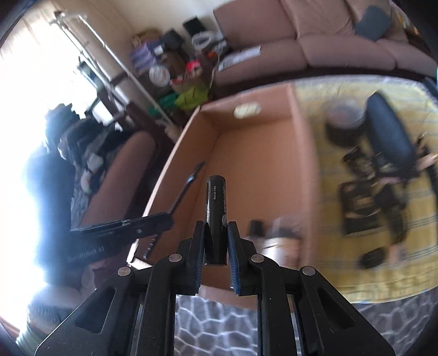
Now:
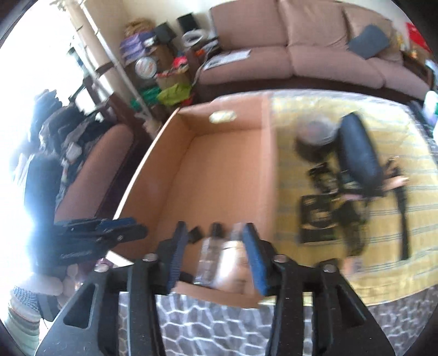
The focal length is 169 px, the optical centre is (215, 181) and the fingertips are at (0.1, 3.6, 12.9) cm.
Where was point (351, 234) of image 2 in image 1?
[394, 220]
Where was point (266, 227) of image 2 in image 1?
[311, 219]
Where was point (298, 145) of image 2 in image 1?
[329, 132]
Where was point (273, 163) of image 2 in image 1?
[309, 151]
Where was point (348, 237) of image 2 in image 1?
[392, 223]
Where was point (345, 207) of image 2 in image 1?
[385, 191]
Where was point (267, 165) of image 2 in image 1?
[303, 154]
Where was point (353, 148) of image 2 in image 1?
[383, 128]
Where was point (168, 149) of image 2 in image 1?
[194, 148]
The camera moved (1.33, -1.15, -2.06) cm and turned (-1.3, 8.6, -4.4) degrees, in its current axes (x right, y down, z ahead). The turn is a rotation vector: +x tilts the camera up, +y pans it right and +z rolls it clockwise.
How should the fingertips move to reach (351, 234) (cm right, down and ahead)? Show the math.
Match in image 1: (394, 220)
Lens distortion: too large to triangulate
Depth ≈ 17.3 cm
Right of the camera ≈ 19.4 cm
Down from the camera ≈ 7.5 cm
Offset = (right, down, depth) − fingertips = (19.4, 7.5, 17.3) − (0.1, 3.6, 12.9) = (19.3, 3.9, 4.4) cm
Would the fingertips close on that exact spot? no
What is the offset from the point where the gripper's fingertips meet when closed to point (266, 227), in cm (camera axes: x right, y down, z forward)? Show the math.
Match in image 1: (311, 219)
Lens distortion: too large to triangulate
Depth ≈ 15.7 cm
Right of the camera ≈ 5.0 cm
Down from the camera ≈ 4.5 cm
Offset = (right, down, depth) − fingertips = (5.0, 4.5, 15.7) − (0.1, 3.6, 12.9) = (4.9, 0.9, 2.8) cm
Would the fingertips close on that exact spot? no
